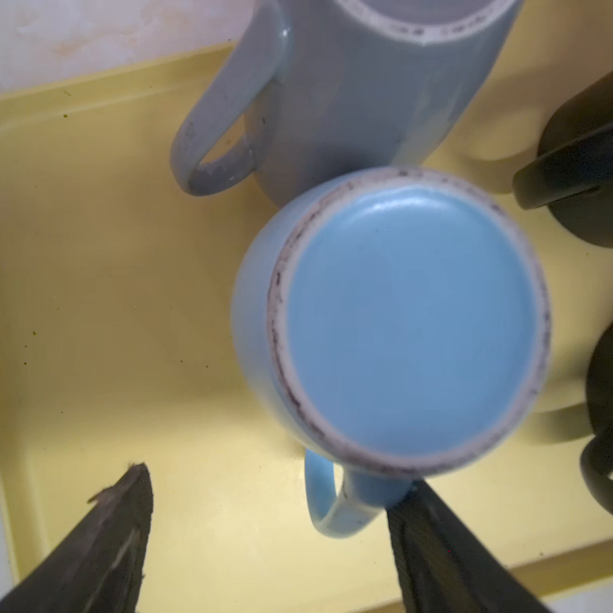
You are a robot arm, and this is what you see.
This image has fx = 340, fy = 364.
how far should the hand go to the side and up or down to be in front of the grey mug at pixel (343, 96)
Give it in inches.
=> right: 0.8 / up: 3.6
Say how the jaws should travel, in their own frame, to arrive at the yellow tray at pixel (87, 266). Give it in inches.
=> left: 3.3 / up: 1.0 / forward: 3.6
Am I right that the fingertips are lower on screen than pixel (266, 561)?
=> no
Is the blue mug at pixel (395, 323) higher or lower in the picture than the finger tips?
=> higher
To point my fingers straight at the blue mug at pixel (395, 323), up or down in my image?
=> up
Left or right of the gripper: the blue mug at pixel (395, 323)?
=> right
